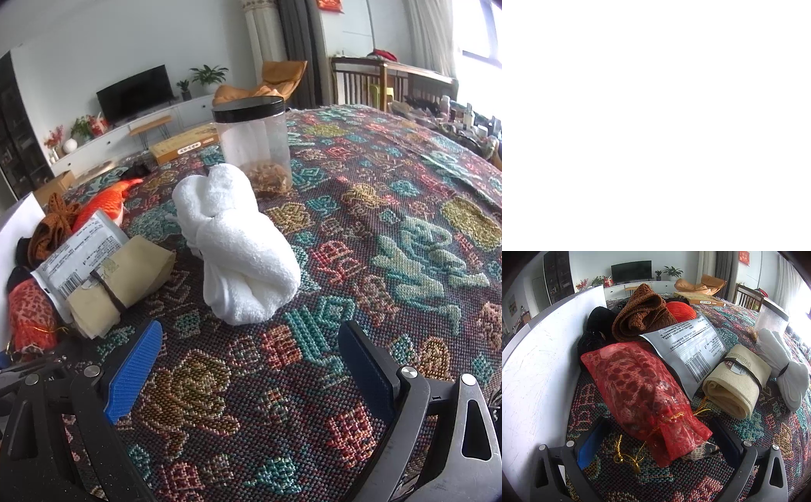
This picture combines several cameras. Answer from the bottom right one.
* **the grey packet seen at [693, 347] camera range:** 12.8 cm
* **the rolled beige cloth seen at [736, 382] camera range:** 9.9 cm
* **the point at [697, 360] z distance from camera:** 12.7 cm
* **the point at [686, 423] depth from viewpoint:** 6.6 cm
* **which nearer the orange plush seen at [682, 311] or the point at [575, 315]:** the point at [575, 315]
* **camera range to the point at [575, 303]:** 11.0 cm
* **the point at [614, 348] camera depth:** 10.0 cm
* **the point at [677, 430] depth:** 6.3 cm
